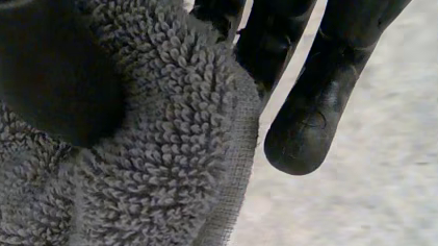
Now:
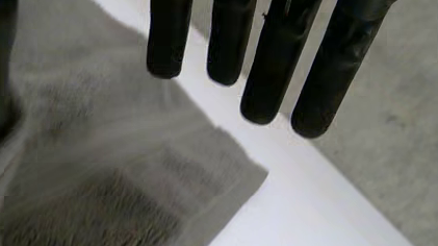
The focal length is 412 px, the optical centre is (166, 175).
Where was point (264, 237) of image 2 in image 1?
out of view
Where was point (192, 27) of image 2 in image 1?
hidden
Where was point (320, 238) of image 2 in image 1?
out of view
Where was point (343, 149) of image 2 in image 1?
out of view
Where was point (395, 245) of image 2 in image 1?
out of view
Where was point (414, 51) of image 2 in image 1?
out of view
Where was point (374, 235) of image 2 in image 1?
out of view
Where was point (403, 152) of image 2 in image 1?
out of view
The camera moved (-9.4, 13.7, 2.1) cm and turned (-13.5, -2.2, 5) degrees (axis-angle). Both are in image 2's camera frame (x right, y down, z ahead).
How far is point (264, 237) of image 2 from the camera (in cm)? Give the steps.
Same point in image 1: out of view, so can't triangulate
Estimated depth: about 34.0 cm
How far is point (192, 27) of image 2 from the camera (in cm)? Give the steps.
Same point in image 1: hidden, so can't triangulate
Estimated depth: about 67.1 cm
